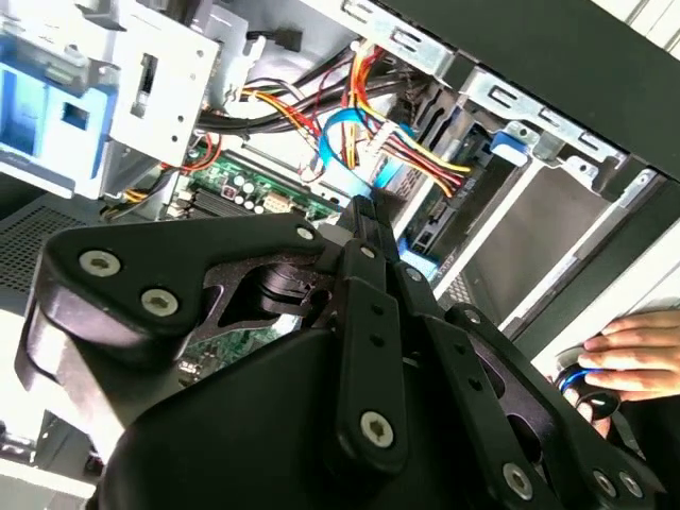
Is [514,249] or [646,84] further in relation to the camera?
[514,249]

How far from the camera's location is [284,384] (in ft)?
0.243

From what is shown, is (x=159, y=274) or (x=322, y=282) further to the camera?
(x=322, y=282)

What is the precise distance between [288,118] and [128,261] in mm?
216

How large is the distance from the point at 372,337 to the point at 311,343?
1.3 cm

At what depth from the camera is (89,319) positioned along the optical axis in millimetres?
66

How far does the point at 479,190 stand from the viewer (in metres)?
0.209

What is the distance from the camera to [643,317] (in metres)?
0.421

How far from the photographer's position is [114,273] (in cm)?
7.1

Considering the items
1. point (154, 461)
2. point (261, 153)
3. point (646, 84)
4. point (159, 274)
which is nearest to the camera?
point (154, 461)

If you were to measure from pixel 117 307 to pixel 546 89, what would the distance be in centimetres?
17.2

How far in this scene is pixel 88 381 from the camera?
0.217ft

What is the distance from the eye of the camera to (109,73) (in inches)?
7.04

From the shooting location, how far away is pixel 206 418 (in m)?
0.062

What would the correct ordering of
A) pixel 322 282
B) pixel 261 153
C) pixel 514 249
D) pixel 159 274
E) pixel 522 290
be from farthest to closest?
pixel 261 153
pixel 514 249
pixel 522 290
pixel 322 282
pixel 159 274

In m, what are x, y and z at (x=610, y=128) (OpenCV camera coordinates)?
(0.113, -0.052, 0.173)

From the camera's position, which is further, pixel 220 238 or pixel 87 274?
pixel 220 238

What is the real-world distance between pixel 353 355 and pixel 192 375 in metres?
0.428

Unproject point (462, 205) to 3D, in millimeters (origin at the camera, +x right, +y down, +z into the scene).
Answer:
(62, -24, 211)

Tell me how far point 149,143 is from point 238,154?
0.164 metres

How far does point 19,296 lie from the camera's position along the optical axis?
266 millimetres

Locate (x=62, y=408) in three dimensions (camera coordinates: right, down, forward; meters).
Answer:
(-0.050, 0.028, 0.076)
